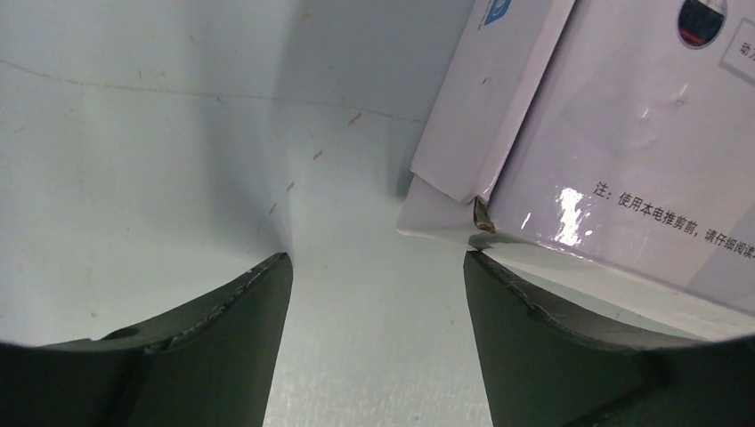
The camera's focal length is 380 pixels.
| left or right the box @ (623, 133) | right |
